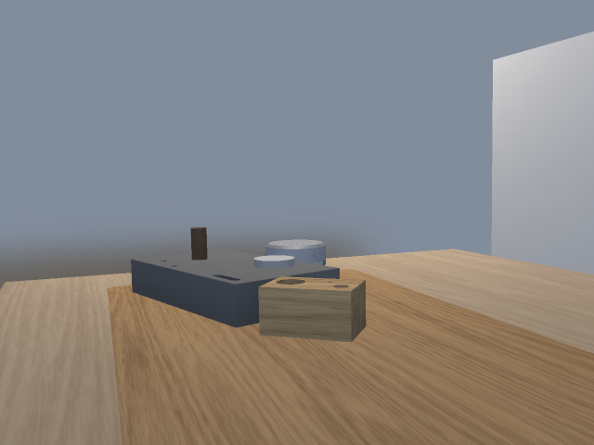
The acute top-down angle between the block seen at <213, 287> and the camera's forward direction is 39 deg.
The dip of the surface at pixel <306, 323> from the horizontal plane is 90 deg.
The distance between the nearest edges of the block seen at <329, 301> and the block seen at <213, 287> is 0.007 m.
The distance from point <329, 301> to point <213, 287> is 0.124 m.
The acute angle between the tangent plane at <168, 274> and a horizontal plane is 90 deg.
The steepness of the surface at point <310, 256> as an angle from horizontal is 90 deg.
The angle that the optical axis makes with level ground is 5 deg.
